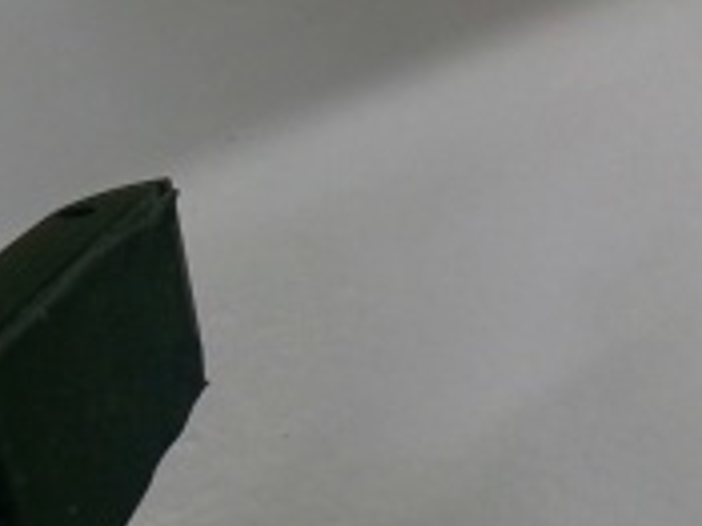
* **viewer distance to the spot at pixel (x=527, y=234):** 185mm.
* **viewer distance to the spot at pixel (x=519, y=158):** 198mm.
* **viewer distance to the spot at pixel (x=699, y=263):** 179mm.
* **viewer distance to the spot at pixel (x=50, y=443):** 78mm.
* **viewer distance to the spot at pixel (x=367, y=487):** 154mm.
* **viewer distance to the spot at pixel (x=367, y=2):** 232mm.
